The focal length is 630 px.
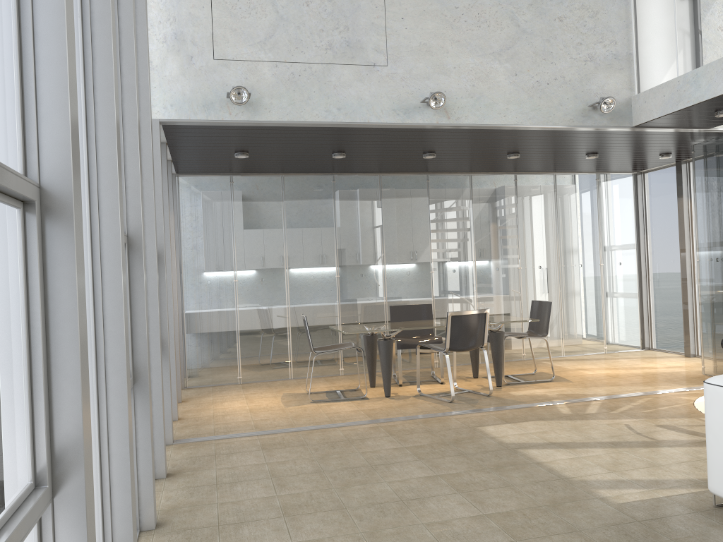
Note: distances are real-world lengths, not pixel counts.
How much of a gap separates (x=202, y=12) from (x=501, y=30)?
9.04 ft

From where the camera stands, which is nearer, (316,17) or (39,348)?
(39,348)

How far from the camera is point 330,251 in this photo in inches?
327

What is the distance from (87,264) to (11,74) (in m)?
1.00

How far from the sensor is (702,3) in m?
6.51

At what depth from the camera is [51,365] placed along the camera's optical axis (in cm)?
162

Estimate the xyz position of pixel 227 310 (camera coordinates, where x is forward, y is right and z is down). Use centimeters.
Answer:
(798, -170, 50)

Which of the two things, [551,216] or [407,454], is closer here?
[407,454]

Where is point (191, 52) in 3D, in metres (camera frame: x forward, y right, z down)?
(5.27, -1.43, -1.84)

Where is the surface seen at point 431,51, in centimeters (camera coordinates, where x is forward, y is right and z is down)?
(578, 65, -203)

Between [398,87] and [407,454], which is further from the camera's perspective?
[398,87]

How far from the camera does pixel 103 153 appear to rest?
252cm

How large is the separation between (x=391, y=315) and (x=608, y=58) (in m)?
3.79

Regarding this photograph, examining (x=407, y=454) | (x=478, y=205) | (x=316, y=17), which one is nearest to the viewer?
(x=407, y=454)

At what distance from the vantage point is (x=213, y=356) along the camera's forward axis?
26.1 ft

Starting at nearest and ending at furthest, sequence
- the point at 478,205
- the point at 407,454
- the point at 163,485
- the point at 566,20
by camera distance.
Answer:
the point at 163,485
the point at 407,454
the point at 566,20
the point at 478,205

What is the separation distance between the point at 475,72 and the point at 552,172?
3688mm

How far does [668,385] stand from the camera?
264 inches

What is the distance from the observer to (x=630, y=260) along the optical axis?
9.45m

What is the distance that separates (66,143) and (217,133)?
169 inches

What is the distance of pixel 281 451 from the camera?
4.84 meters

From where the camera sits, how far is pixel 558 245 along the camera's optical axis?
9173mm

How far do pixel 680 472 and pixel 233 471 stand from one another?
2946mm
